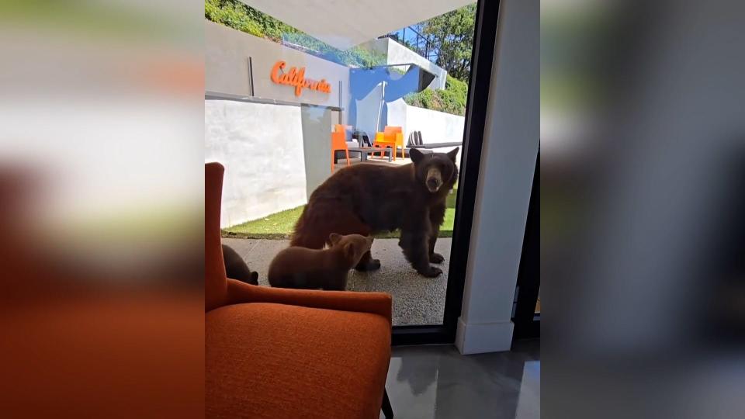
Let me know the depth of the adult bear at <383, 207>.
3.24 m
